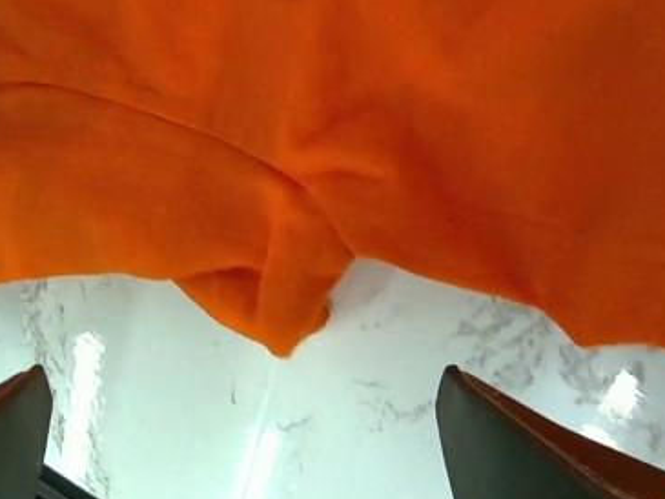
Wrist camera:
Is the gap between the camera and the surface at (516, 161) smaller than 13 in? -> Yes.
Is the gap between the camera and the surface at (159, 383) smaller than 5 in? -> No.
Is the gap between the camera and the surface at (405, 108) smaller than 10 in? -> Yes.
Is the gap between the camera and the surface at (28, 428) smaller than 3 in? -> No.
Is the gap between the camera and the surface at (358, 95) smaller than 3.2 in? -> No.
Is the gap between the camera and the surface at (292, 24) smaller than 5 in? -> No.
